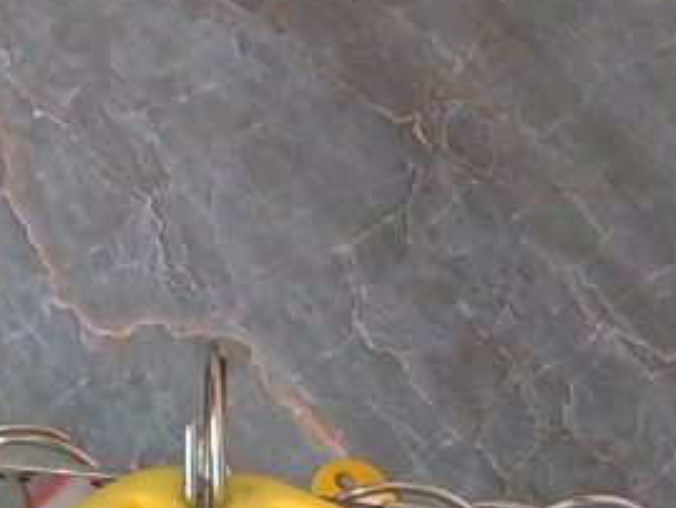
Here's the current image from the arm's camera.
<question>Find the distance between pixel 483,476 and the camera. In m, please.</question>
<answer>Somewhere near 0.276 m.</answer>
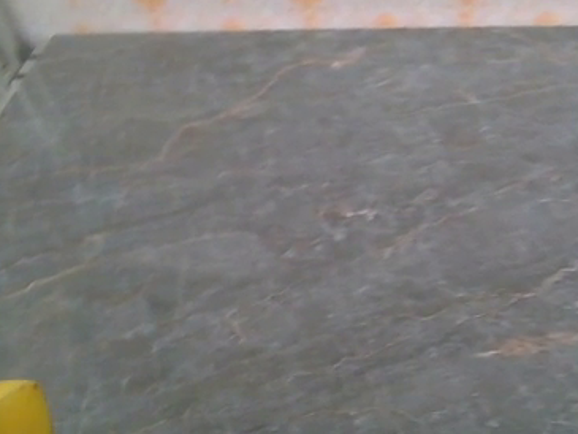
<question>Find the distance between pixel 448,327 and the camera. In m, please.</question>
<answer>Somewhere near 0.339 m.</answer>
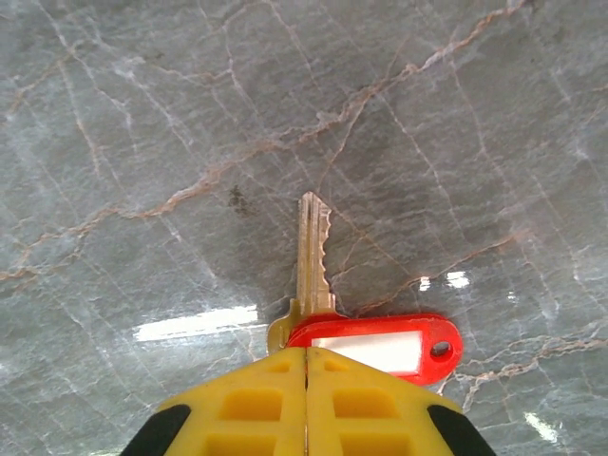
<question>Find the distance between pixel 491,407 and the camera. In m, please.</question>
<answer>Somewhere near 0.110 m.</answer>
